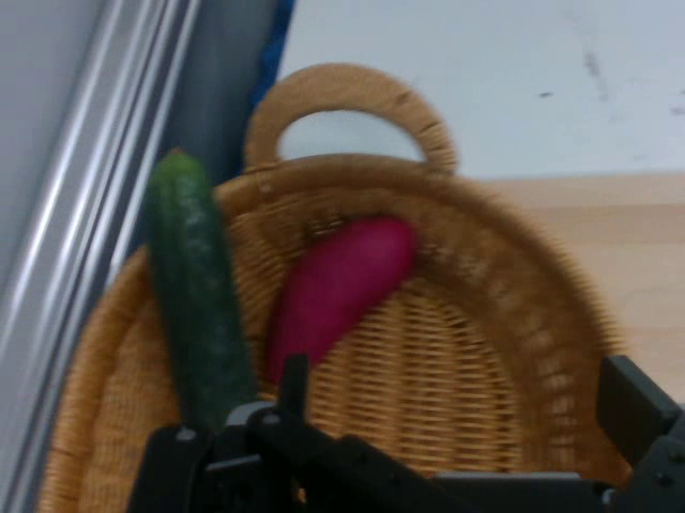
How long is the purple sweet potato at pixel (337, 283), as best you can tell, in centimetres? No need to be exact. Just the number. 10
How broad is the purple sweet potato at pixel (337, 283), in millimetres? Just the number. 46
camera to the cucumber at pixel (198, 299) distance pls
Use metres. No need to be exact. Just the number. 0.30
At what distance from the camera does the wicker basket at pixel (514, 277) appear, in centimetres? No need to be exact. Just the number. 32
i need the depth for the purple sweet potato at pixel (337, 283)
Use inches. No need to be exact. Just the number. 13
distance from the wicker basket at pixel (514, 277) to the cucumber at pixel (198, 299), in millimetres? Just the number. 155
